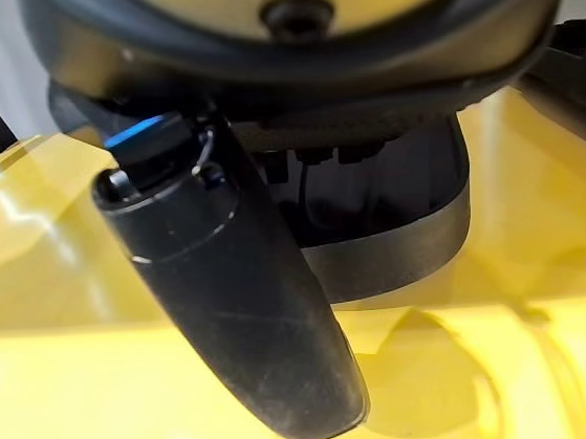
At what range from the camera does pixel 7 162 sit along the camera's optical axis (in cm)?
51.4

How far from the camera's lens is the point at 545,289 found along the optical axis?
0.132 m

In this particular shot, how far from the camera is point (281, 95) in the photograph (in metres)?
0.054

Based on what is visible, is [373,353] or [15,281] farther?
[15,281]

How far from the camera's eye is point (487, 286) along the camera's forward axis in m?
0.137

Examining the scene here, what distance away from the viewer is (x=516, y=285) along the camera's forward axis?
5.33 inches

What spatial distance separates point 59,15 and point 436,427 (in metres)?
0.139

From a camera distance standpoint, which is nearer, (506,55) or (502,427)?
(506,55)

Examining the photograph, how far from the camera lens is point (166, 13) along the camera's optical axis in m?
0.042

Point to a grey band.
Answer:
[404, 253]

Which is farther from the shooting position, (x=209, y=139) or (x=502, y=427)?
(x=502, y=427)

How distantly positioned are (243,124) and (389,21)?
3.0 cm

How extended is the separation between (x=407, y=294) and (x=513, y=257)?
0.168 feet

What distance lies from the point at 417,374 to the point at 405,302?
0.098ft

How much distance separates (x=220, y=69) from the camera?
4.8 centimetres

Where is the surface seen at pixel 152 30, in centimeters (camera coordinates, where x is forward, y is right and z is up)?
(4.3, -1.9, 2.5)

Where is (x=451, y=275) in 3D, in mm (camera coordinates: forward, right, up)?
(144, 70, -25)

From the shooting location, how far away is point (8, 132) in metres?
0.502
